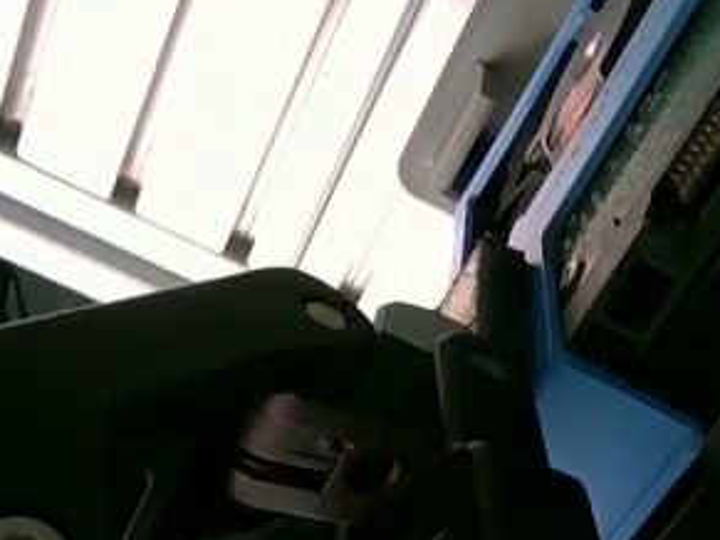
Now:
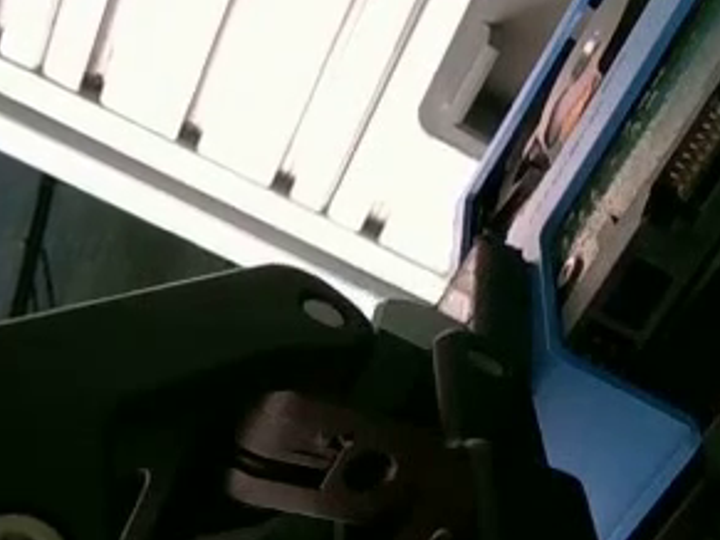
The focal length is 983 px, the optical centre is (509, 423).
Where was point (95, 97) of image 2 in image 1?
[10, 149]
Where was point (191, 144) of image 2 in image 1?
[128, 204]
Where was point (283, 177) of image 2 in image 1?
[239, 239]
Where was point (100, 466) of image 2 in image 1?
on the gripper
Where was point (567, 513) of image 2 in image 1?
on the gripper
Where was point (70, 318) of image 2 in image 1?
on the gripper
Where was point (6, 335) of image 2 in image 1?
on the gripper
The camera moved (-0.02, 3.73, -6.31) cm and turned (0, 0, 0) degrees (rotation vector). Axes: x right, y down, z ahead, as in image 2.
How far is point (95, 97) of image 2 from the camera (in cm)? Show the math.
Match in image 1: (10, 149)
Lens distortion: small
With the camera's turn undone = (10, 149) rotated by (0, 0, 0) degrees = (10, 149)
Shift in x = 10 − 95 = -85 px
Pixels from centre = 10 − 509 = -499 px
Depth = (focal length × move right − pixels from centre × move ahead) ÷ shift = (983 × (-0.02) − (-499) × (-6.31)) ÷ (-85) = (-19.66 − 3148.69) ÷ (-85) = -3168.35 ÷ (-85) = 37.3 cm
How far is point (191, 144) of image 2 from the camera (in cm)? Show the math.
Match in image 1: (128, 204)
Lens distortion: small
With the camera's turn undone = (128, 204) rotated by (0, 0, 0) degrees = (128, 204)
Shift in x = 128 − 191 = -63 px
Pixels from centre = 128 − 509 = -381 px
Depth = (focal length × move right − pixels from centre × move ahead) ÷ shift = (983 × (-0.02) − (-381) × (-6.31)) ÷ (-63) = (-19.66 − 2404.11) ÷ (-63) = -2423.77 ÷ (-63) = 38.5 cm
